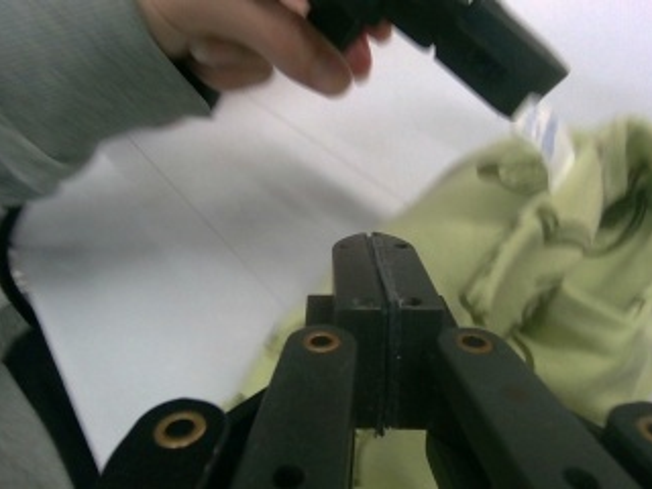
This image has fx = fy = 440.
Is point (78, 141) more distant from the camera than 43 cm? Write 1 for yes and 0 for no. 0
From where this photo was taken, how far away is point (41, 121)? 18.5 cm
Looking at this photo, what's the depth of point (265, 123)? 32.3 cm
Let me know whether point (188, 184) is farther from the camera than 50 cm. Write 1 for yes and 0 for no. 0
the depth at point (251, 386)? 20.3 cm
